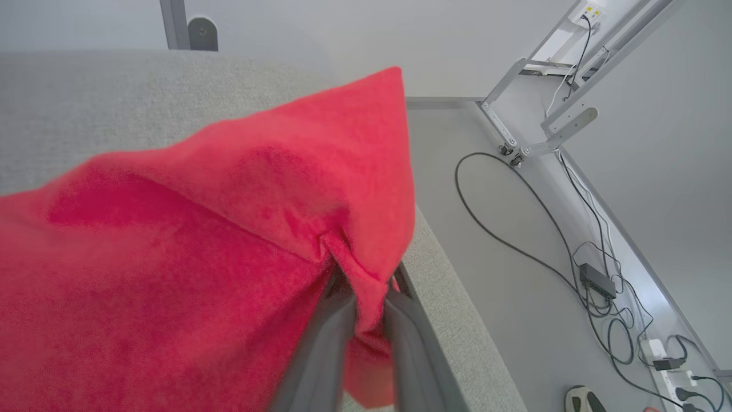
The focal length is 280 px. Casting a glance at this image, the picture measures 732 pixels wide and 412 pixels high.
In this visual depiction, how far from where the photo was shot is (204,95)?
26.0cm

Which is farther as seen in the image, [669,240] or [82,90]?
[669,240]

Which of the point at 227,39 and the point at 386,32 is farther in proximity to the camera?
the point at 386,32

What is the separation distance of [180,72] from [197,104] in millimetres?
54

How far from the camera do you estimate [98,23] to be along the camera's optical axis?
1.103 feet

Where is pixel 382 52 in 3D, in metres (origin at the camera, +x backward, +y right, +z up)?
(-0.602, 0.035, 0.321)

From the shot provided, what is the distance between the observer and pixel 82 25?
330 mm

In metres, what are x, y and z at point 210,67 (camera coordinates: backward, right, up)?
(-0.291, -0.163, 0.141)

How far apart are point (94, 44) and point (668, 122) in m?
0.978

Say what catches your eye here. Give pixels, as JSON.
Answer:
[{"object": "power strip", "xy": [657, 350]}, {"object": "pale floor", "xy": [515, 320]}]

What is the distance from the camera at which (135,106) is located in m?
0.227

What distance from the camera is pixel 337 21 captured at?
503mm

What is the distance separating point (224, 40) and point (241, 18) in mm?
45

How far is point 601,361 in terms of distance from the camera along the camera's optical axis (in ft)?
1.690

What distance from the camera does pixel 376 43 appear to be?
57.7cm

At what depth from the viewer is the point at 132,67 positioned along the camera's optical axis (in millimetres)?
253

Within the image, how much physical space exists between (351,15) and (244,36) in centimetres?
19.1

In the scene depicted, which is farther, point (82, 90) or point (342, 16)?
point (342, 16)
